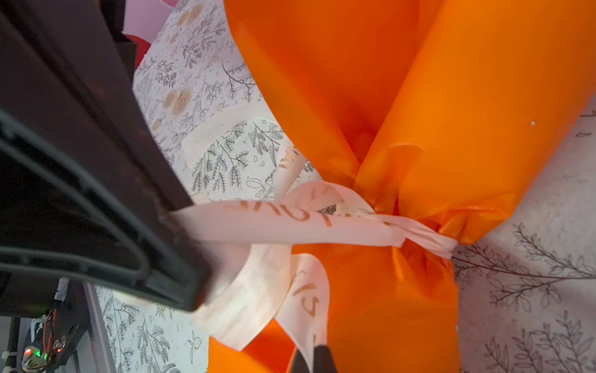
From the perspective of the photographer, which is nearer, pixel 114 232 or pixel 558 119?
pixel 114 232

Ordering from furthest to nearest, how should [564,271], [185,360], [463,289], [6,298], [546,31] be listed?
1. [6,298]
2. [185,360]
3. [463,289]
4. [564,271]
5. [546,31]

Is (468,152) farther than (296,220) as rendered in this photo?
Yes

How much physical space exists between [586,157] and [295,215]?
14.7 cm

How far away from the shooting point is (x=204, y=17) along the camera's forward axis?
1.624 ft

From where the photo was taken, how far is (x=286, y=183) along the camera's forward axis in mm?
253

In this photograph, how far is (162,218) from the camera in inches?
2.69

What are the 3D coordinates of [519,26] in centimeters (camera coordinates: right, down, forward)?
(7.7, -5.2, 10.4)

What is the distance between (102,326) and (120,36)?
12.96 inches

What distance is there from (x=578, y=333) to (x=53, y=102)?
0.609ft

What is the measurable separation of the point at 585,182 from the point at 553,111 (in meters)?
0.053

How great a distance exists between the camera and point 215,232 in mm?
73

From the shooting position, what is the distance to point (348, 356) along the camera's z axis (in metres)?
0.098

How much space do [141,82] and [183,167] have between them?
287 millimetres

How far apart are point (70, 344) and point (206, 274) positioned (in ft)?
1.294

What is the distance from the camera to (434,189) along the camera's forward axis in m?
0.123

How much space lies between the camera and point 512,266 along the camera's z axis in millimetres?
142

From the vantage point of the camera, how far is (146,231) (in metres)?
0.066

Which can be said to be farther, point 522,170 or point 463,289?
point 463,289

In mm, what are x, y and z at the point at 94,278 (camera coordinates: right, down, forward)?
(-49, 21, 78)

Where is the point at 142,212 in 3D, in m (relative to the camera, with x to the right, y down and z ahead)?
(-0.032, 0.005, 0.066)

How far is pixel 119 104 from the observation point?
0.075 m

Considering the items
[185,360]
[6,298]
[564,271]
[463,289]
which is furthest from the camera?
[6,298]
